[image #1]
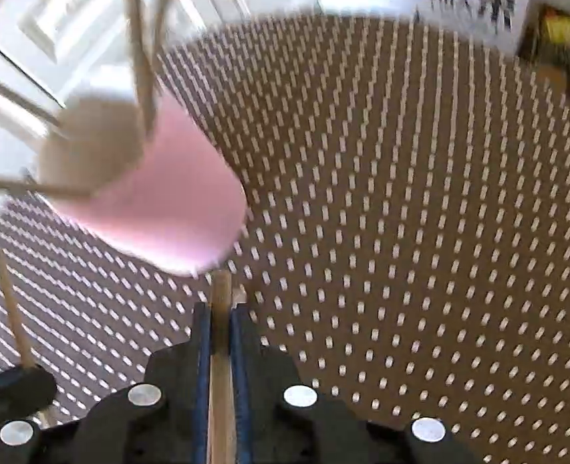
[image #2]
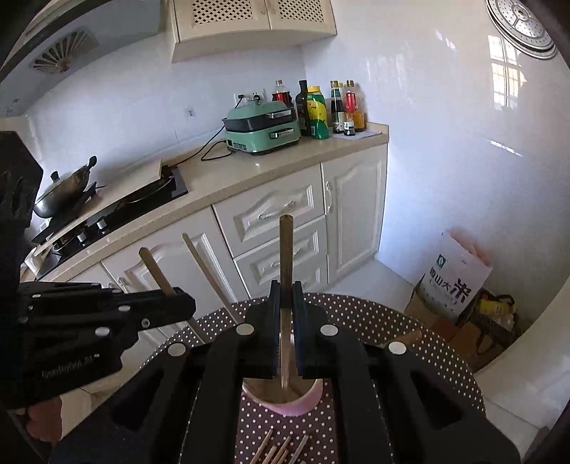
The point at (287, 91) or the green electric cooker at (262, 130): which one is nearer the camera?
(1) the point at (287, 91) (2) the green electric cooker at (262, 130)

(2) the green electric cooker at (262, 130)

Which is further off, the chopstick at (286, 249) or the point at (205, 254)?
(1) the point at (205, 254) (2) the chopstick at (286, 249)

(1) the point at (205, 254)

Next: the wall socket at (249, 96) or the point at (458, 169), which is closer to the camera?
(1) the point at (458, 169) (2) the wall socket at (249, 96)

(1) the point at (458, 169)

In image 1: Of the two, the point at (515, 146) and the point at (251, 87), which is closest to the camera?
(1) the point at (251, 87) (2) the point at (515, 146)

(2) the point at (515, 146)

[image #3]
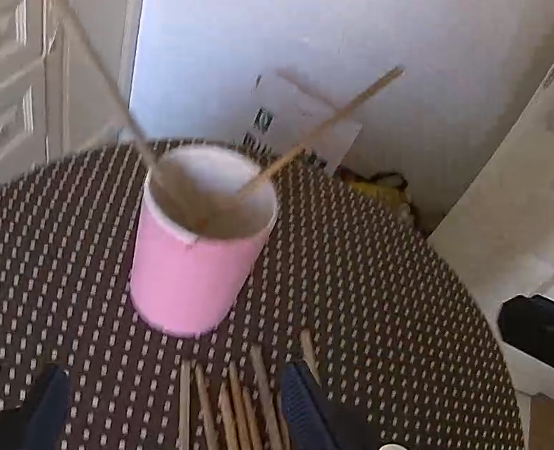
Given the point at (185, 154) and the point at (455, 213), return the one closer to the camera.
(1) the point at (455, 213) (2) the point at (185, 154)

(2) the point at (185, 154)

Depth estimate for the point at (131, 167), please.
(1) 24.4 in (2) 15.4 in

(2) 15.4 in

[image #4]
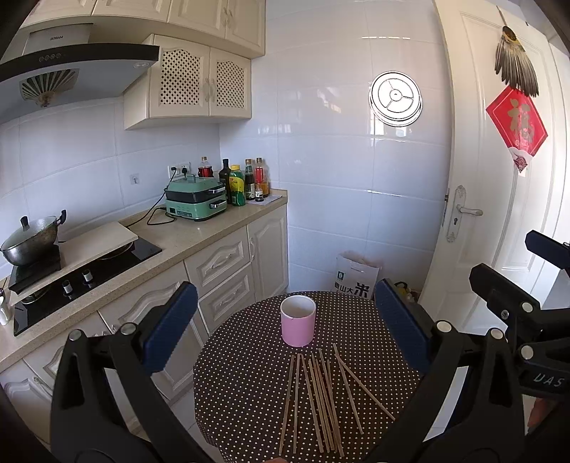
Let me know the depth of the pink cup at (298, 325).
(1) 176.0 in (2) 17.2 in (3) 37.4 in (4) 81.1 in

(2) 17.2 in

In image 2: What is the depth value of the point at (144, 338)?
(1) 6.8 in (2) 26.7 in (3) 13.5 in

(2) 26.7 in

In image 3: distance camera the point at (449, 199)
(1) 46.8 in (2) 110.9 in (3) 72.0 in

(1) 46.8 in

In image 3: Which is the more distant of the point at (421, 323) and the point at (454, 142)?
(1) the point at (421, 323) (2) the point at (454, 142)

(2) the point at (454, 142)

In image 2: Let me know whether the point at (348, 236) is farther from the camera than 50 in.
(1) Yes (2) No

(2) No

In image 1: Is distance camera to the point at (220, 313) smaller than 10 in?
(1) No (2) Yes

(2) Yes

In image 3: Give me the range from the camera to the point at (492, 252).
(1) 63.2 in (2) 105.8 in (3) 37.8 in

(3) 37.8 in

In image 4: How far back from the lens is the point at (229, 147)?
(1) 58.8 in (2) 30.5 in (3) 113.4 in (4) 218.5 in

(1) 58.8 in

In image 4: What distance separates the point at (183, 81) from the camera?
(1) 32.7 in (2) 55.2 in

(1) 32.7 in

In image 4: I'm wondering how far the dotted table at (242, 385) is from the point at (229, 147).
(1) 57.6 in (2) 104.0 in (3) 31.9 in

(1) 57.6 in

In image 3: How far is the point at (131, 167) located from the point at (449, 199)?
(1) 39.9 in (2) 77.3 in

(1) 39.9 in

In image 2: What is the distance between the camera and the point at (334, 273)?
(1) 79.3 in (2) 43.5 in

(2) 43.5 in

